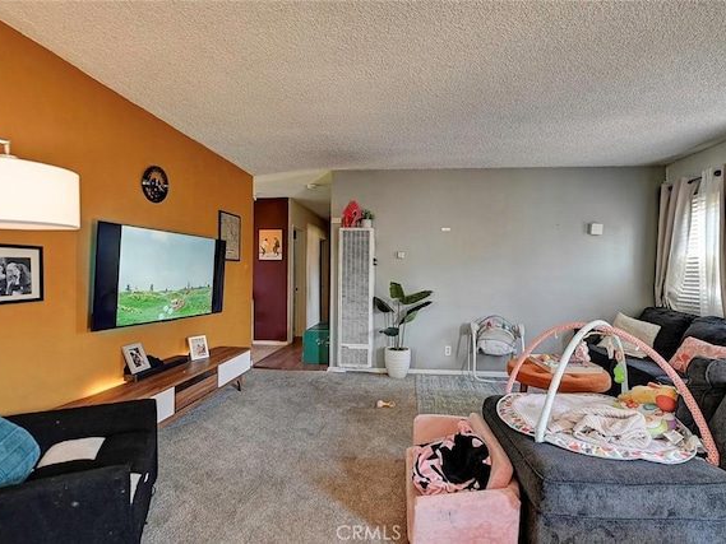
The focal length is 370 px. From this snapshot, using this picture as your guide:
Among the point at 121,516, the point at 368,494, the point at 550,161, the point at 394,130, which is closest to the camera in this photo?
the point at 121,516

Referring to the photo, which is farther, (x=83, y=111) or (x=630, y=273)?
(x=630, y=273)

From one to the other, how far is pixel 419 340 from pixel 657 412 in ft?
9.44

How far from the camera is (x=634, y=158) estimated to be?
381 cm

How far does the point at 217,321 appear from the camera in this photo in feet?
12.5

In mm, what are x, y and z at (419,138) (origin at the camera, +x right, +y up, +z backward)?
(508, 1202, -3285)

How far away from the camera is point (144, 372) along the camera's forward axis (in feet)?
8.66

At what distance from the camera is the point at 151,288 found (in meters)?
2.68

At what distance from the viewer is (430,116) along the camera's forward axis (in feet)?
9.20

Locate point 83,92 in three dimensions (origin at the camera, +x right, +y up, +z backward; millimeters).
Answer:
(-1697, 1094, -2262)

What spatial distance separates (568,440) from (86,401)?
2.57 meters

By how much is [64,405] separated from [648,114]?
4.35 m

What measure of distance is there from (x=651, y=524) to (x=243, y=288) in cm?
401

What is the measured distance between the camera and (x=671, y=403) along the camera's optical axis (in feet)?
5.33

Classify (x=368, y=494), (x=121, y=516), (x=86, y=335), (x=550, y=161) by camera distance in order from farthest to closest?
(x=550, y=161) > (x=86, y=335) > (x=368, y=494) > (x=121, y=516)

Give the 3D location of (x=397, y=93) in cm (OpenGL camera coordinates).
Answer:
(23, 119, -244)

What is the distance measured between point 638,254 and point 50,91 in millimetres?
5365

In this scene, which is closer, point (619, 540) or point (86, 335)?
point (619, 540)

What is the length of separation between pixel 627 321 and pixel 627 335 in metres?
2.78

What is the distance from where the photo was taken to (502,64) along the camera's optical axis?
207cm

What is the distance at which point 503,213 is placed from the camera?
4.30 m

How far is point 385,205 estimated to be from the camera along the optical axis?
443 cm

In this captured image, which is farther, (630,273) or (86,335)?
(630,273)
